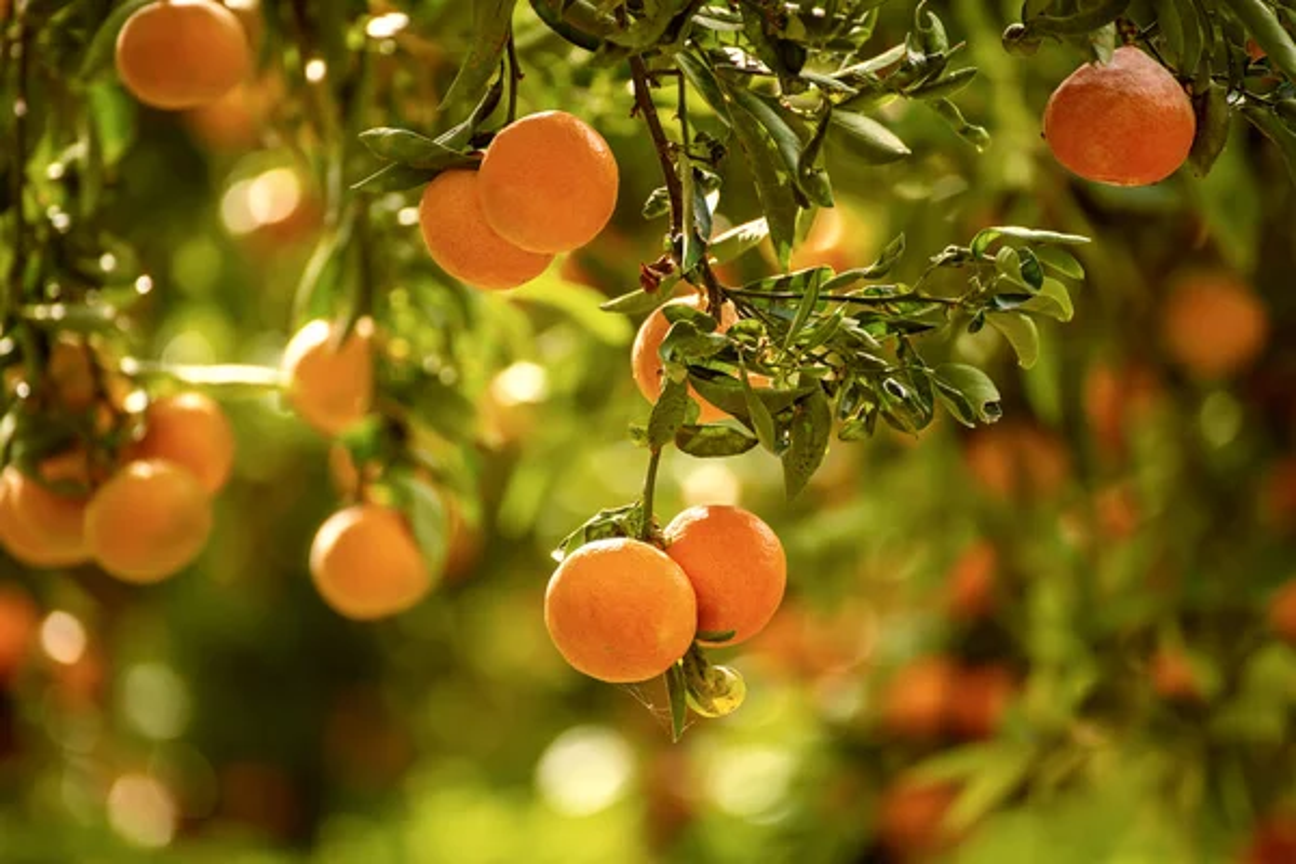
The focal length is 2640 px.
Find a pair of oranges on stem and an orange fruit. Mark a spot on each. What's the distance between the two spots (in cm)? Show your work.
Pair of oranges on stem: pixel (668, 599), depth ≈ 111.7 cm
Orange fruit: pixel (621, 610), depth ≈ 110.3 cm
Offset in the image plane ≈ 2.0 cm
Depth offset = 111.7 - 110.3 = 1.4 cm
Straight-line distance = √(offset in the image plane² + depth offset²) = √(2.0² + 1.4²) = 2.4 cm
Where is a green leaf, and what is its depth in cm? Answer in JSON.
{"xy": [770, 182], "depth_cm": 112.5}
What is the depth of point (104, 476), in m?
1.512
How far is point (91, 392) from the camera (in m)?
1.516
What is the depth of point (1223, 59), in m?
1.161
